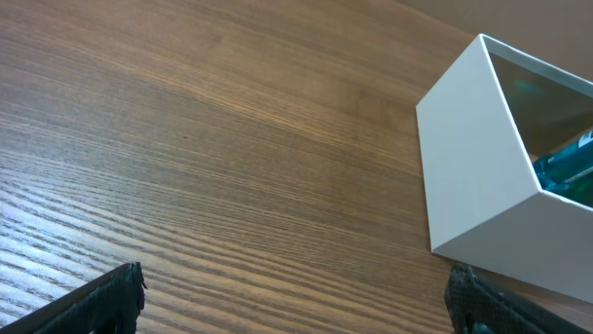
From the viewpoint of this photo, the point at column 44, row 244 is 17.9 centimeters away.
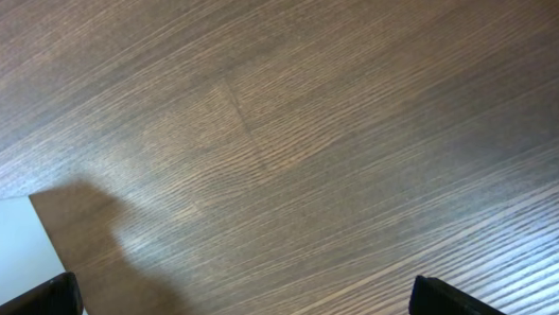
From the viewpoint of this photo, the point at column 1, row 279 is 25.4 centimeters away.
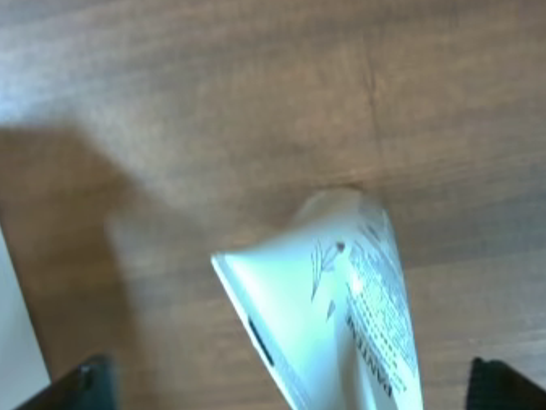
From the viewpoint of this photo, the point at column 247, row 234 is 29.7 centimeters away.
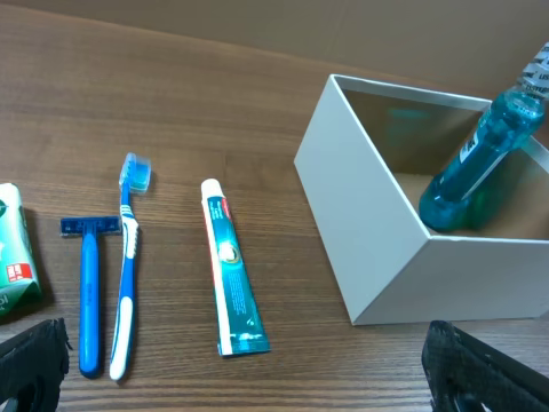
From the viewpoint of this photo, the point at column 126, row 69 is 44.1 centimeters away.
